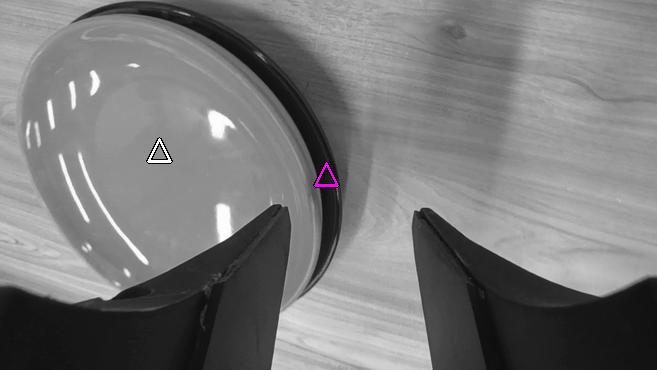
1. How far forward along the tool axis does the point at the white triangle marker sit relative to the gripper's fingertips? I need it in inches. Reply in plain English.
1.8 inches more.
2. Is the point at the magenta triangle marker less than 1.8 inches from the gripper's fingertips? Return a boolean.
true
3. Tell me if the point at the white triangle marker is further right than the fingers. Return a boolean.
false
